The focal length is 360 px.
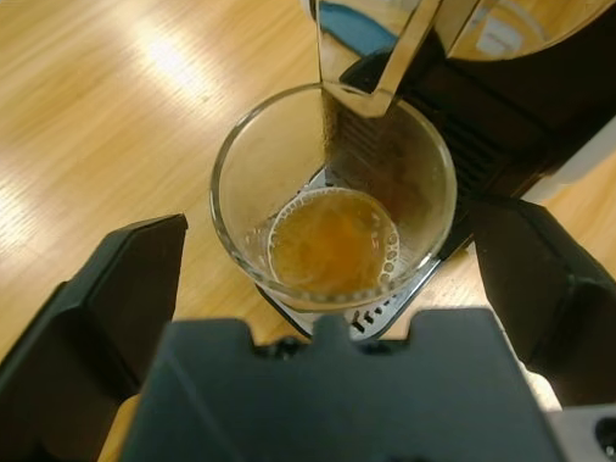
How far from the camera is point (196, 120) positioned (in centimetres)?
25.1

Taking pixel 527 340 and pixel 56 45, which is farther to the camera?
pixel 56 45

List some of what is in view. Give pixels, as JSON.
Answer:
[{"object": "glass", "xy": [334, 198]}]

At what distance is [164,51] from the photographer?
27.5cm

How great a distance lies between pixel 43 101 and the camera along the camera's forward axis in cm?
26.2

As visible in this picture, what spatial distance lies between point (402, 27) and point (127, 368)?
0.090 m

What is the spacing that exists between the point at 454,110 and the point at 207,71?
0.215 m

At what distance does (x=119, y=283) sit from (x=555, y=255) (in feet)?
0.319

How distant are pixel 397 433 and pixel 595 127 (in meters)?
0.082

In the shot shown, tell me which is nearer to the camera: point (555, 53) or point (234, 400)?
point (234, 400)

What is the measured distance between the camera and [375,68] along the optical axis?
0.072m

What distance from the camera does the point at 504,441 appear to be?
40 millimetres

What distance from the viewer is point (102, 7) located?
0.968 feet

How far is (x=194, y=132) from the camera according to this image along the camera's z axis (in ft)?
0.810

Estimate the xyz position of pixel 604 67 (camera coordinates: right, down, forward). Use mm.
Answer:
(58, -32, 69)

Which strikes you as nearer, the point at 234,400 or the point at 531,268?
the point at 234,400

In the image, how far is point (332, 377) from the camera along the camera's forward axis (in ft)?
0.159

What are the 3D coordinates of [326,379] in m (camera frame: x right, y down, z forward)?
(0.003, 0.020, 0.048)
